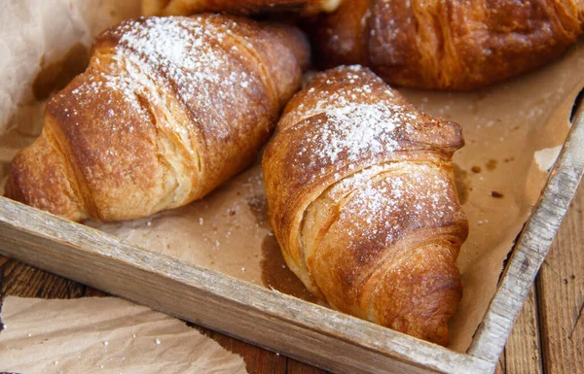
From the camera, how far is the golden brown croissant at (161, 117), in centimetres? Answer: about 37.1 cm
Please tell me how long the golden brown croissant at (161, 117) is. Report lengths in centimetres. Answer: about 13.5 cm
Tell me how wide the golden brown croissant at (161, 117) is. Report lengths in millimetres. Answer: about 78 mm
